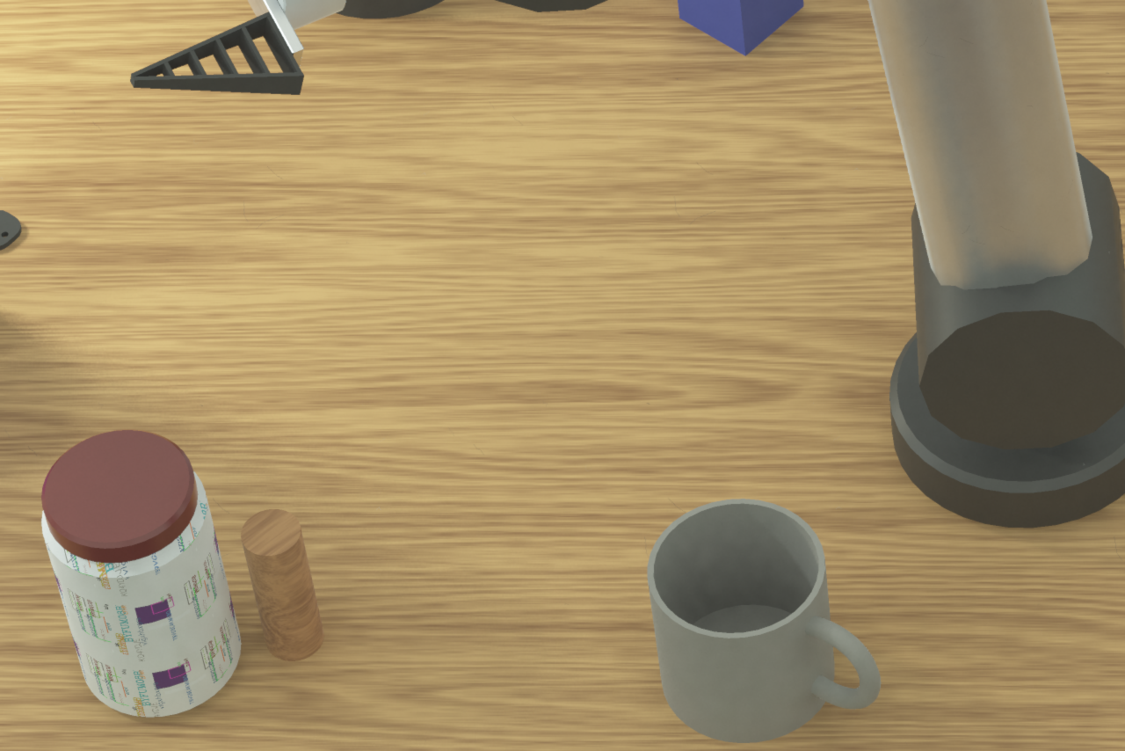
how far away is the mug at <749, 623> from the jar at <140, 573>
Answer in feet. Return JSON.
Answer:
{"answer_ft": 1.0}
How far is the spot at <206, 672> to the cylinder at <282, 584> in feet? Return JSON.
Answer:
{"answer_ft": 0.2}
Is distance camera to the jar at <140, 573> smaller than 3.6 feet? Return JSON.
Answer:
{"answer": false}
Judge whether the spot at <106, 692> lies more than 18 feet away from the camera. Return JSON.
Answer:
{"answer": false}
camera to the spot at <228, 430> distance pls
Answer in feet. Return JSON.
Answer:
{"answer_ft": 7.9}
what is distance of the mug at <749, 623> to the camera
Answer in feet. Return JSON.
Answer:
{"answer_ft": 7.5}
